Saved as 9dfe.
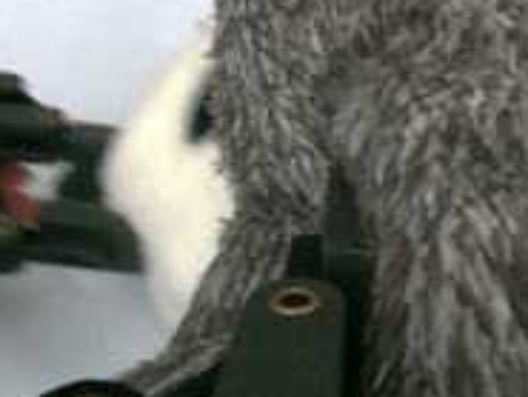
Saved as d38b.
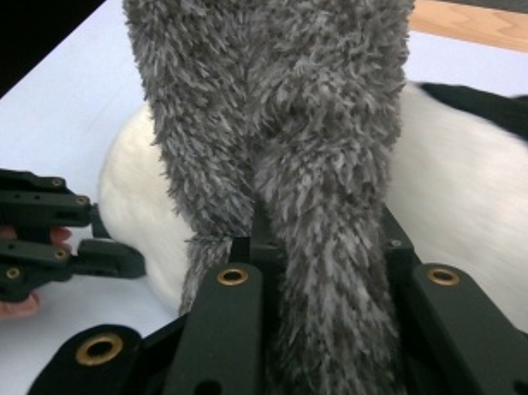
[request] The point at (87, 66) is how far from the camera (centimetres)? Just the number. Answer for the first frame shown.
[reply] 35.6
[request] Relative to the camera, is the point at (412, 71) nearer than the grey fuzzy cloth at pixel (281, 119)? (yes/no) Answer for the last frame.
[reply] No
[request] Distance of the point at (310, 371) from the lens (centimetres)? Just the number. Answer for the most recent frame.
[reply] 7.0
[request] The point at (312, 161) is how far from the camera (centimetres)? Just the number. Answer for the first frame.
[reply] 10.0
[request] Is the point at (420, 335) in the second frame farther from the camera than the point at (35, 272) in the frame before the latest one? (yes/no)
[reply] No
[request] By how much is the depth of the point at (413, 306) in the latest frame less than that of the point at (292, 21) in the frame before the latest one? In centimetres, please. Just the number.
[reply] 2.9
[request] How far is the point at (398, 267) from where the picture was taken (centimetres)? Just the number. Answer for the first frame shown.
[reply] 7.3
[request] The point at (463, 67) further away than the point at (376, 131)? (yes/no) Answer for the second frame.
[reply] Yes
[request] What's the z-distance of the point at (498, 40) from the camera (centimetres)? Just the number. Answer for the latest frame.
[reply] 30.9
